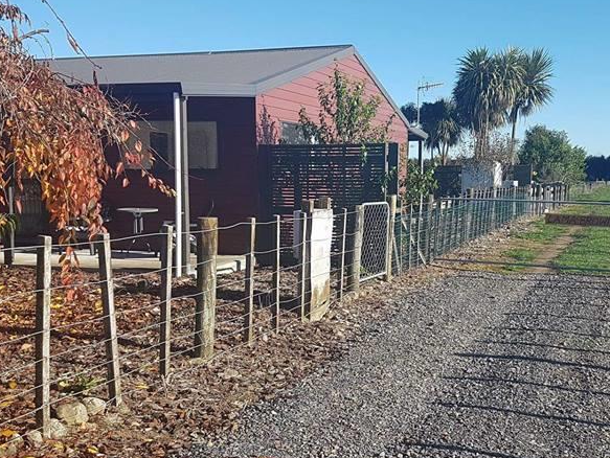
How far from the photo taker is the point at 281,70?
55.1ft

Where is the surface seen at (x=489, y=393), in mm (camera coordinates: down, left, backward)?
(1471, -1644, -6976)

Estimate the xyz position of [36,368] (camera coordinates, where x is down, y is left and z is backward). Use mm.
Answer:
(950, 1819, -5506)

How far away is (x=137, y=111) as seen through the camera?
51.3 feet

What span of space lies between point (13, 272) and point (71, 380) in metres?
6.58

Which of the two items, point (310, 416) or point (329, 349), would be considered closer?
point (310, 416)

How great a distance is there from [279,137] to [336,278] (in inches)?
233

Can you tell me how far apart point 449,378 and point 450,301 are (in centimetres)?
434

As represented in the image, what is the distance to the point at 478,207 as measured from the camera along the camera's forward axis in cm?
2115

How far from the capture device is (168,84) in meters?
13.1

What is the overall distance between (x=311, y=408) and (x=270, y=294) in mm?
2992

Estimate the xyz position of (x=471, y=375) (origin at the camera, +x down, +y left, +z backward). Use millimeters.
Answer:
(1428, -1616, -7607)

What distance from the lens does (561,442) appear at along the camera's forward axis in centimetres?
566

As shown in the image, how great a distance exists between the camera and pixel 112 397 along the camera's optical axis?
20.3ft

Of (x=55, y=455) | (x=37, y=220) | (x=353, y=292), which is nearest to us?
(x=55, y=455)

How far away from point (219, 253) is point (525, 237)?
11318mm

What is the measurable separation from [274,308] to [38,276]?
4.27 meters

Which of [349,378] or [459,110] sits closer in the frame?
[349,378]

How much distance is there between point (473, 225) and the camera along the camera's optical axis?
20.7m

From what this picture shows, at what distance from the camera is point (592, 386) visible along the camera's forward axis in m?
7.19

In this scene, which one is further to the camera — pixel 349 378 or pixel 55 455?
pixel 349 378

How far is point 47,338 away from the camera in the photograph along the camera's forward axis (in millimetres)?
5554

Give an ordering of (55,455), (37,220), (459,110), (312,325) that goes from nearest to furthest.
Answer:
(55,455), (312,325), (37,220), (459,110)
